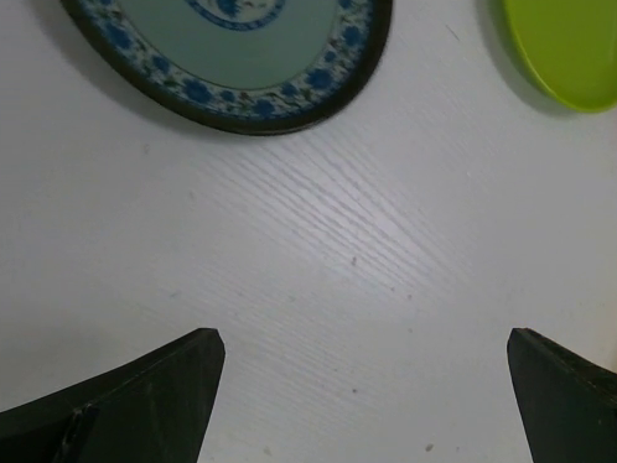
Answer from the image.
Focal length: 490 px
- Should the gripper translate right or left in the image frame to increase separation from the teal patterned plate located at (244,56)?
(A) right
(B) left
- A
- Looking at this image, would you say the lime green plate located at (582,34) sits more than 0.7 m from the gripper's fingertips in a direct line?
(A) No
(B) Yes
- A
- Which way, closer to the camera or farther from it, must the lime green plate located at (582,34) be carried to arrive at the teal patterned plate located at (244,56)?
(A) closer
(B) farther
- A
